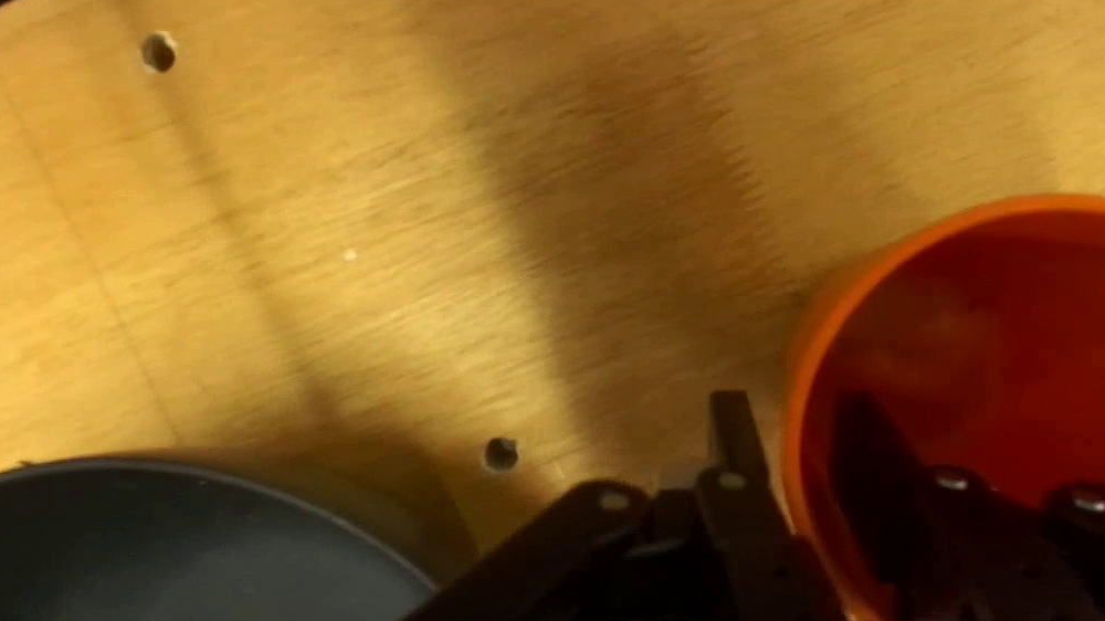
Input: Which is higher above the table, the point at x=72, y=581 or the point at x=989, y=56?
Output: point at x=72, y=581
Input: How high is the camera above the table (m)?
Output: 0.21
